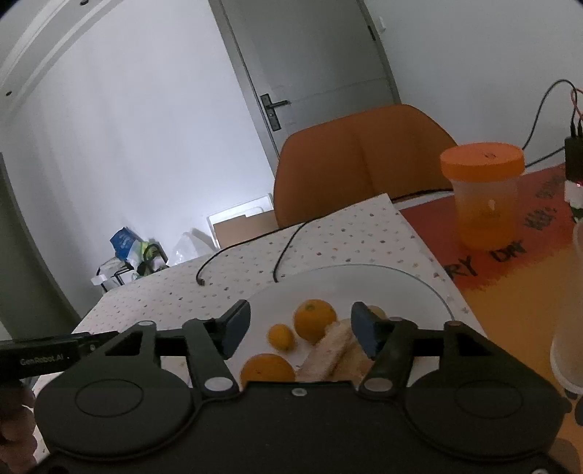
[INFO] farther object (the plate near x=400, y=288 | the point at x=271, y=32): The point at x=271, y=32.
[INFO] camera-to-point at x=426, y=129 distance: 0.580 m.
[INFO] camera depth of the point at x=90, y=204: 1.756 m.
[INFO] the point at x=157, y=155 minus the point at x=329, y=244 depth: 1.222 m.
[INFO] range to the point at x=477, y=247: 0.274 m.
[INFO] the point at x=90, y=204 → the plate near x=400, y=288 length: 2.415 m.
